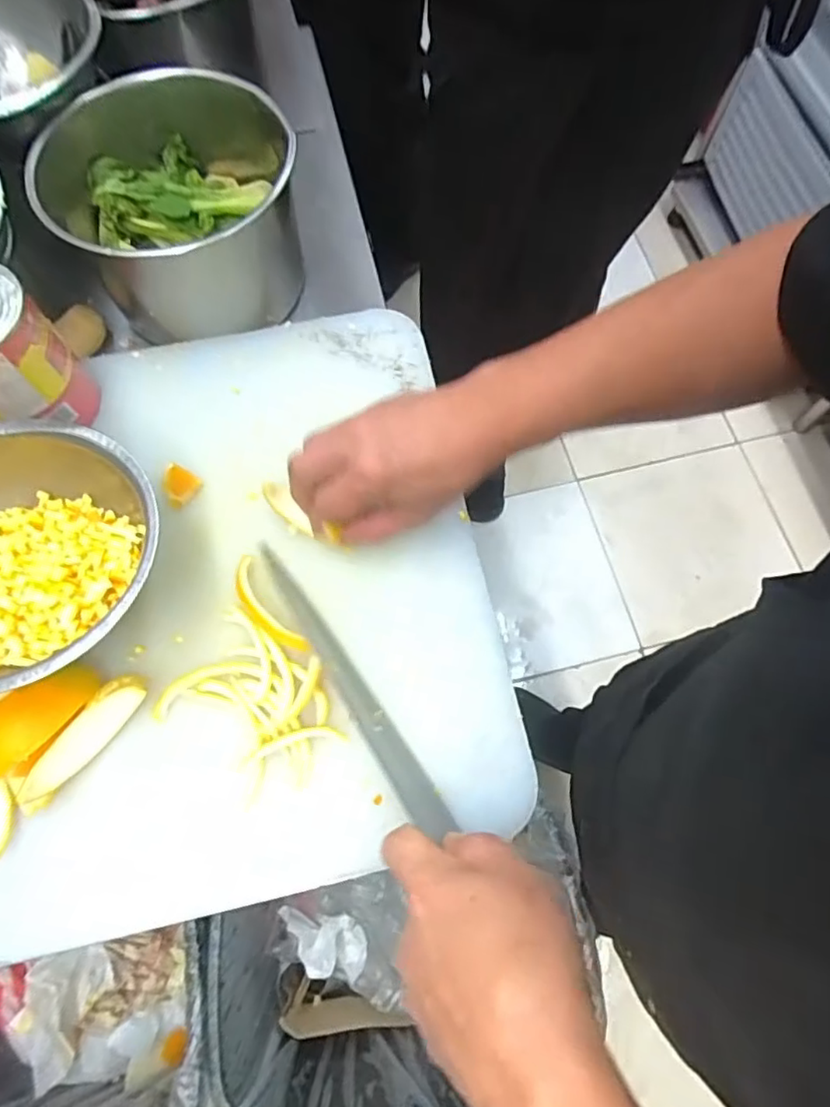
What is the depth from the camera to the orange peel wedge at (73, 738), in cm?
35.9
